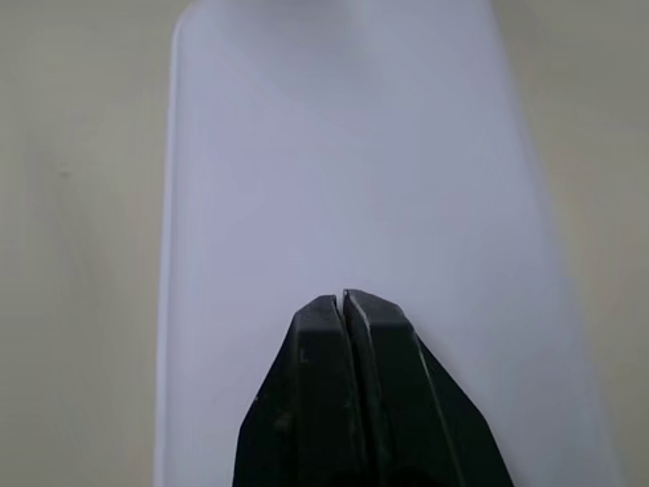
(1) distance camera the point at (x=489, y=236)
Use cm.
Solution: About 10.6 centimetres from the camera.
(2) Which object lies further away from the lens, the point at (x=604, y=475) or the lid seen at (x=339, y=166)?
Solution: That would be the lid seen at (x=339, y=166).
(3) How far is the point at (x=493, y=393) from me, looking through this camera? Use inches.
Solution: Its depth is about 3.6 inches.
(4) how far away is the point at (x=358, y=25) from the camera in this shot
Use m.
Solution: Maybe 0.137 metres.
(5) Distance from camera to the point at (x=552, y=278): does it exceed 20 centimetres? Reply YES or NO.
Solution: NO
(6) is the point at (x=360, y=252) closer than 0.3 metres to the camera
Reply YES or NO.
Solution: YES
